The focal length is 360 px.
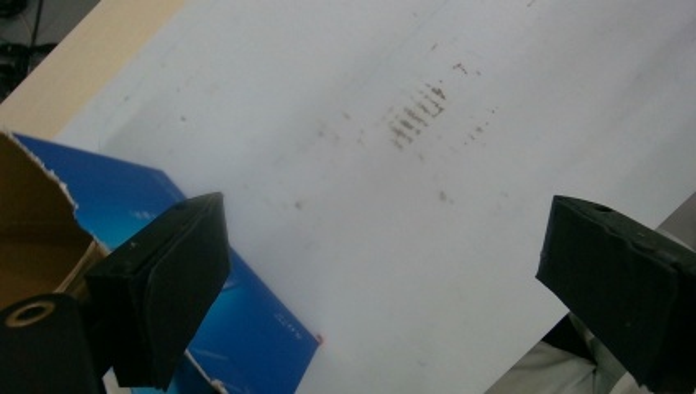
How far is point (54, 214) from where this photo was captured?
0.995 ft

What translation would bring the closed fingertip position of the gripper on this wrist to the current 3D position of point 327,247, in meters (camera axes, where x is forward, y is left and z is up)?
(0.241, 0.030, -0.044)

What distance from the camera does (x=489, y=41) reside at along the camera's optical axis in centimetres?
35.2

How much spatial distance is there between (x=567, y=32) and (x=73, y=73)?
533mm

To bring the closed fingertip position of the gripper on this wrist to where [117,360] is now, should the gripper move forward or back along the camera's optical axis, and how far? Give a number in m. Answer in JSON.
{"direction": "back", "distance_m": 0.049}

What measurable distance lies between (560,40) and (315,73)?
0.800 feet

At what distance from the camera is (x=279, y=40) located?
37.0cm

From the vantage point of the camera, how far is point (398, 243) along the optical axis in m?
0.349

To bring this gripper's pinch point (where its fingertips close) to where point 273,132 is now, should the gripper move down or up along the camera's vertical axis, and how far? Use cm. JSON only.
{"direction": "up", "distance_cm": 7.3}

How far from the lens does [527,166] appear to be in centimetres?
34.3

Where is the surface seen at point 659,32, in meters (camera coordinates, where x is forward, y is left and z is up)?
(0.339, -0.299, 0.158)

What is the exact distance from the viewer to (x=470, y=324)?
34.0 centimetres

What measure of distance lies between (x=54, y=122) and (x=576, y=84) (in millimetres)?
560

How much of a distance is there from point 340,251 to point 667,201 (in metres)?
0.313

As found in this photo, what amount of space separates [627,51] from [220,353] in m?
0.440

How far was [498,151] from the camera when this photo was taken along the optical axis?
34.6 centimetres

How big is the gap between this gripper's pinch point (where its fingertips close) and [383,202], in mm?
241

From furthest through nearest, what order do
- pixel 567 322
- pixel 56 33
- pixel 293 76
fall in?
1. pixel 56 33
2. pixel 567 322
3. pixel 293 76

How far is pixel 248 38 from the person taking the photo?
373 mm

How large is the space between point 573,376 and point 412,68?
1.497 ft

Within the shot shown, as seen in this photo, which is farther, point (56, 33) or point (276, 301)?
point (56, 33)

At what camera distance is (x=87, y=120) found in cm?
38.4

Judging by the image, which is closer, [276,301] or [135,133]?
[276,301]

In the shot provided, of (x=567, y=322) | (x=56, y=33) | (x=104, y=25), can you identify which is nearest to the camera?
(x=104, y=25)

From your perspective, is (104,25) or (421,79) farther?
(104,25)

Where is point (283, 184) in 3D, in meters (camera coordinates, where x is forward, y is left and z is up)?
(0.361, 0.064, 0.012)

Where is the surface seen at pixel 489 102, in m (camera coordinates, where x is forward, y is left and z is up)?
(0.349, -0.141, 0.092)
